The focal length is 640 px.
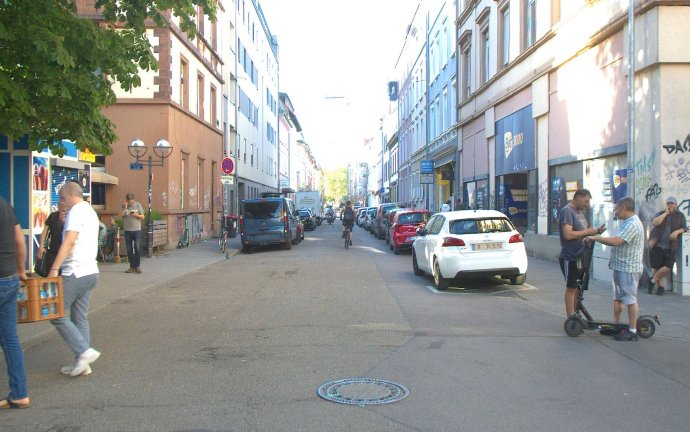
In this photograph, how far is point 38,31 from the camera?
9.67 metres

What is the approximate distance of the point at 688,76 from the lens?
11394 mm

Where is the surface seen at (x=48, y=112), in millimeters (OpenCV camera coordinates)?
(-5408, -1792, 11734)

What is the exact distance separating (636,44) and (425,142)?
30.4 meters

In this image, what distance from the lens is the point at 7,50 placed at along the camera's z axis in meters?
11.8

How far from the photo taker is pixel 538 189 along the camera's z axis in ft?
60.2

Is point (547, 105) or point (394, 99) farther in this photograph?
point (394, 99)

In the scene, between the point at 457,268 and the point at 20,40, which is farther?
the point at 457,268

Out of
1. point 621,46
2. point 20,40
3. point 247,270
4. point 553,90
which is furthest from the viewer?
point 553,90

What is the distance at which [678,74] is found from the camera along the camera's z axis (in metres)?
11.4

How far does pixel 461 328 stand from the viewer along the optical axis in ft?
27.2

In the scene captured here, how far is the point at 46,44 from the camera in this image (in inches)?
385

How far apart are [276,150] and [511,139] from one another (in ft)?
145

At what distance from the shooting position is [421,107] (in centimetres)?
4400

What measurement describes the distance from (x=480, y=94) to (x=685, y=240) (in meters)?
15.5

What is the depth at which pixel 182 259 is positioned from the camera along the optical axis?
775 inches

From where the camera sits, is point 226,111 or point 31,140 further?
point 226,111

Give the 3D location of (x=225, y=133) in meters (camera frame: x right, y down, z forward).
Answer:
(-6.50, -4.28, 34.94)

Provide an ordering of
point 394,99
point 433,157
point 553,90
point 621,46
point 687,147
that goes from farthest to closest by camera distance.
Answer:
point 394,99, point 433,157, point 553,90, point 621,46, point 687,147

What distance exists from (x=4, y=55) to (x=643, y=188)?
464 inches

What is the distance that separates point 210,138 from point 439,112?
1388 cm

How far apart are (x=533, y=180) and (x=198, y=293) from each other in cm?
1164

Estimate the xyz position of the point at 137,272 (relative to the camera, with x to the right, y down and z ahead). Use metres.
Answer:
(-4.81, 1.26, 14.94)
